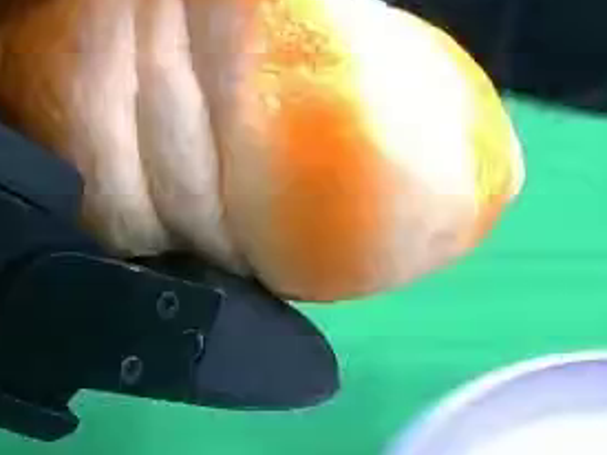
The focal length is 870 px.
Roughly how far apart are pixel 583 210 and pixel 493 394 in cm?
19.1

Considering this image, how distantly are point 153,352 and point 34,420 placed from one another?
16mm

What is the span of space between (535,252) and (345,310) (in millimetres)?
98

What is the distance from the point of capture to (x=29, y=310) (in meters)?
0.095

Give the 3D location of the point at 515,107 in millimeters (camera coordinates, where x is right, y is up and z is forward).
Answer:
(116, 67, 481)

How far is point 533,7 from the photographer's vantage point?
77.3 centimetres

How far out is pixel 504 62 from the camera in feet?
2.622

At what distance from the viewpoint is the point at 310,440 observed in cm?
23.7

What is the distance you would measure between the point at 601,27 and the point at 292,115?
741 millimetres

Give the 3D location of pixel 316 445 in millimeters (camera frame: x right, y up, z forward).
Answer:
(3, -56, 236)

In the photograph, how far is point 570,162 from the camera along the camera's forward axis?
1.413 ft

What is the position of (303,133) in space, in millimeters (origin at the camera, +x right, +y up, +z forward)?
(0, 12, 109)

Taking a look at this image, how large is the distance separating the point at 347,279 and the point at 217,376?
0.83 inches

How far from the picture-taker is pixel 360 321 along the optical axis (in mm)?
286

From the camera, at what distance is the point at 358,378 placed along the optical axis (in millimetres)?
262

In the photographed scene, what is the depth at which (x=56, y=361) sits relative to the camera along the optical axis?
9.9cm

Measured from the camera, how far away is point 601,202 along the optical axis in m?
0.398
